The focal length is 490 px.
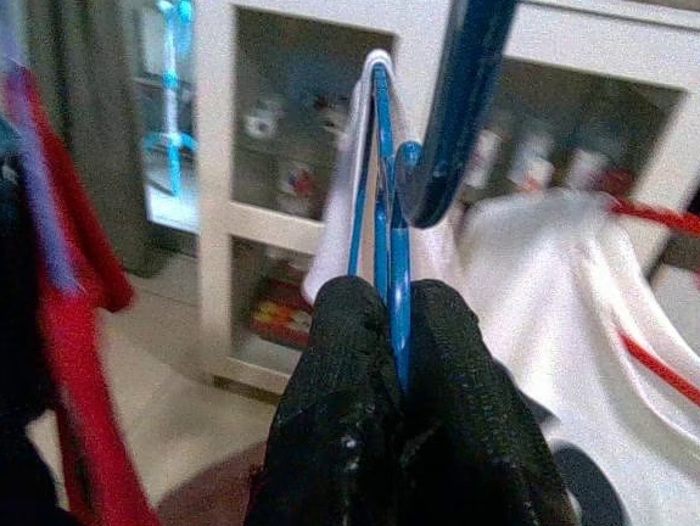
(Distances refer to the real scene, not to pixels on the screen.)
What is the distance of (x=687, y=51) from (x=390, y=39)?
14.41 inches

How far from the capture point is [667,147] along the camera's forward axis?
644 mm

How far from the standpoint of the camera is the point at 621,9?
0.58 m

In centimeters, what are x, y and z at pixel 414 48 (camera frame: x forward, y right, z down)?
(64.6, 8.5, -28.6)

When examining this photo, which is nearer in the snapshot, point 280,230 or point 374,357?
point 374,357

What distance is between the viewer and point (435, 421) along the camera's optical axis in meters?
0.07

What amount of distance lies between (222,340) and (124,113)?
2.017 ft

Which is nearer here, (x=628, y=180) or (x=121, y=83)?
(x=628, y=180)

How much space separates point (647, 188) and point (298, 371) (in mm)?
742

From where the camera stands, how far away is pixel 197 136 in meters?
0.81

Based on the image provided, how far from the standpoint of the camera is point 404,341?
0.265 feet

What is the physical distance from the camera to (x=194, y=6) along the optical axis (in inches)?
27.03

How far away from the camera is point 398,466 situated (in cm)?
6.5

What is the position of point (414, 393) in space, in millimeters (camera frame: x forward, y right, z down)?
(72, 9, 19)

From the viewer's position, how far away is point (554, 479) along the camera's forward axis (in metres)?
0.06

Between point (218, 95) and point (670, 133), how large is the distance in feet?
2.12

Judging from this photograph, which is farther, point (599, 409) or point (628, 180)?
point (628, 180)

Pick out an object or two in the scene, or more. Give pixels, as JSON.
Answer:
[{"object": "thin blue plastic hanger", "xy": [381, 217]}]
